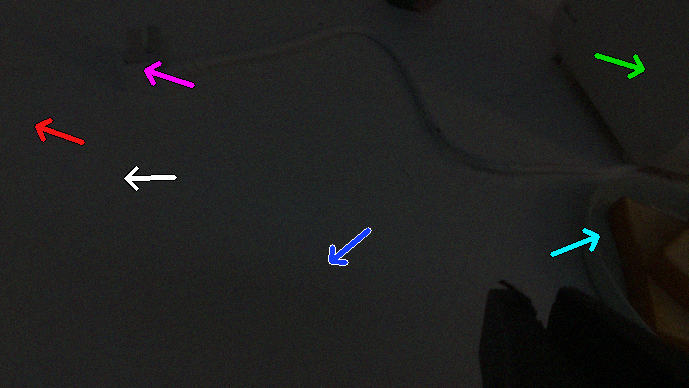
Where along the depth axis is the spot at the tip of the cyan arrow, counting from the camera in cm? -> Approximately 33.7 cm.
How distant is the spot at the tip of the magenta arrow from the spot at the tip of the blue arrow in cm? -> Approximately 16.0 cm.
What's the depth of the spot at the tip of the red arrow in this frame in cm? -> Approximately 25.2 cm.
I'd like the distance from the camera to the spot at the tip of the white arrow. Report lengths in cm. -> Approximately 24.7 cm.
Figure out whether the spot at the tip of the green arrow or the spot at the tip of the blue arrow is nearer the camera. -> The spot at the tip of the blue arrow.
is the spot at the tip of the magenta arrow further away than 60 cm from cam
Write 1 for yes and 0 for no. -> 0
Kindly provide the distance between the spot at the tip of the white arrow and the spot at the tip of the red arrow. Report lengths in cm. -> Approximately 5.5 cm.
